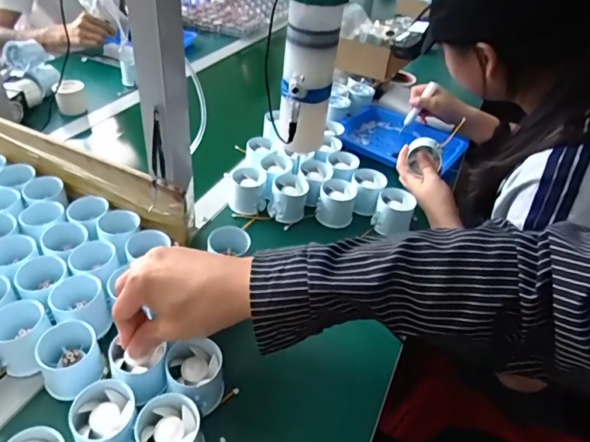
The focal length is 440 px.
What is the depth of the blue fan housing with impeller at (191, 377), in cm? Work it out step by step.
Edges: (201, 338), (201, 416)
Actual span ≈ 7.4 cm
Span in the image = 416 - 338 = 78 px
Depth = focal length × actual span / span in the image = 440 × 7.4 / 78 = 41.7 cm
